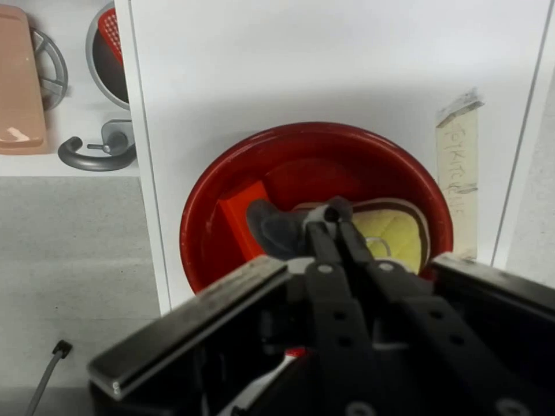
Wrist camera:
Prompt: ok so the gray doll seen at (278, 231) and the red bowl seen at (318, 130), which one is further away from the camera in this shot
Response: red bowl

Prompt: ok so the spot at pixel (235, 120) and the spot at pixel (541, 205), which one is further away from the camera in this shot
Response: spot at pixel (541, 205)

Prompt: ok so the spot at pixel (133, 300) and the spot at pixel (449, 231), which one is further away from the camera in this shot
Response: spot at pixel (133, 300)

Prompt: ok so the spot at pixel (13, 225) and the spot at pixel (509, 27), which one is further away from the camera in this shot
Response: spot at pixel (13, 225)

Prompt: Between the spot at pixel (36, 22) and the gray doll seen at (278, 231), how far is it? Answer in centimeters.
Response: 62.9

